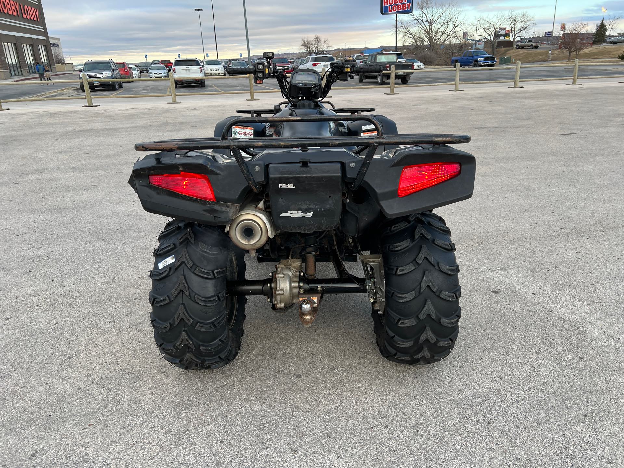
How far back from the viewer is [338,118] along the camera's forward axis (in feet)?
6.39

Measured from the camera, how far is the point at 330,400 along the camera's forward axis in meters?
2.35

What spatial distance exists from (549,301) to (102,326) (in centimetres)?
302

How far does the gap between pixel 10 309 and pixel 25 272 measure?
2.18 ft

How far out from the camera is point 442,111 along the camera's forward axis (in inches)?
524

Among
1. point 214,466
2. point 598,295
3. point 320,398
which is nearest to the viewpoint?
point 214,466

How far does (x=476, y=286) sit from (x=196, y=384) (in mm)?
2139

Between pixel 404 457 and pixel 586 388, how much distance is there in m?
1.08

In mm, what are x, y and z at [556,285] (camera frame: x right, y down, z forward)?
(1805, 380, 3463)

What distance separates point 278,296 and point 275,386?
48 centimetres

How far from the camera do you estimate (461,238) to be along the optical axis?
14.6ft

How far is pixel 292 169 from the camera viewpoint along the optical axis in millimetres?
2006

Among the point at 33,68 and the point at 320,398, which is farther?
the point at 33,68

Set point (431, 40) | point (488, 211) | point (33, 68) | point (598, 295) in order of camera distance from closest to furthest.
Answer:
point (598, 295) → point (488, 211) → point (33, 68) → point (431, 40)

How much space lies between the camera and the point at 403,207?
2.10m

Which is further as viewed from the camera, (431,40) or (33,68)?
(431,40)

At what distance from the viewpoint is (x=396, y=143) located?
6.31 ft

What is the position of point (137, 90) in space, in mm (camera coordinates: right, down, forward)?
(-9377, -7685, 25188)

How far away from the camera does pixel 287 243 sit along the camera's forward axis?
267 centimetres

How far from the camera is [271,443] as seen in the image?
6.86 feet

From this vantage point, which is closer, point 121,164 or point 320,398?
point 320,398

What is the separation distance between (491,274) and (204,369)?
7.69 feet

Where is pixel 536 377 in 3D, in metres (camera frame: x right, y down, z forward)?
(1.18, 0.76, 2.47)
